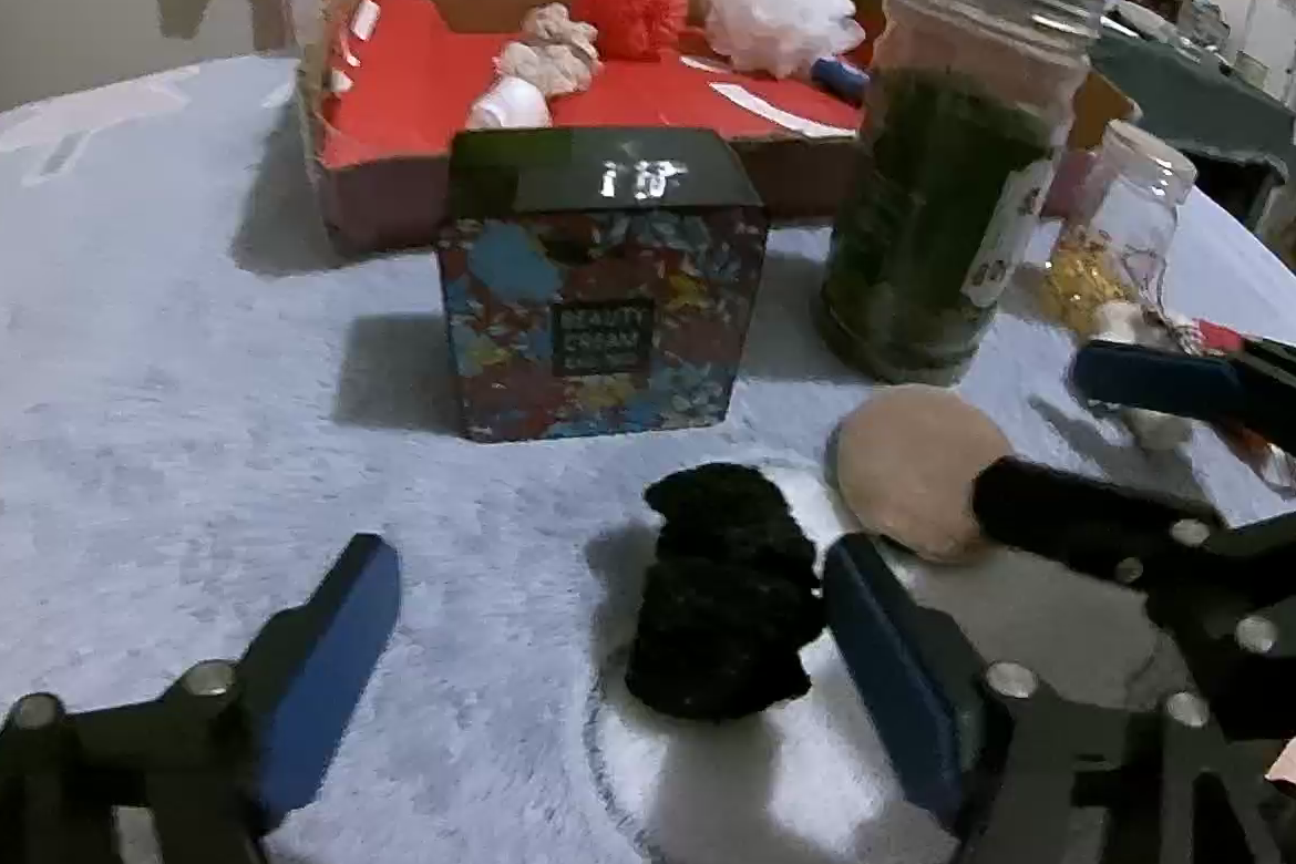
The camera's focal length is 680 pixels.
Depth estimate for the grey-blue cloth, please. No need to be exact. approx. 16 cm
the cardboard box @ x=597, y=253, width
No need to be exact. approx. 7 cm
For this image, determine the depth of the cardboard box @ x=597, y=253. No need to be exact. approx. 13 cm
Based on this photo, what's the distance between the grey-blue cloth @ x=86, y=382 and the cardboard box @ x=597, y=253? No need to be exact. approx. 16 cm
